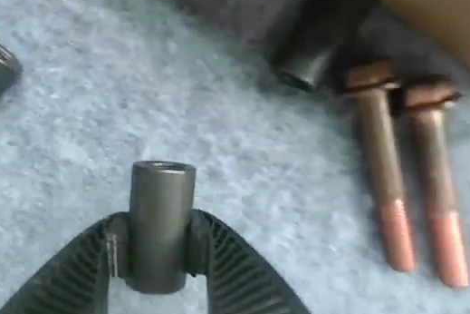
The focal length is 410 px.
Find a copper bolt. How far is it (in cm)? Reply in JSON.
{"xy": [370, 82], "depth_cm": 12.8}
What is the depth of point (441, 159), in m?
0.134
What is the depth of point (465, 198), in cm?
14.4
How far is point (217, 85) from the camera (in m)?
0.142
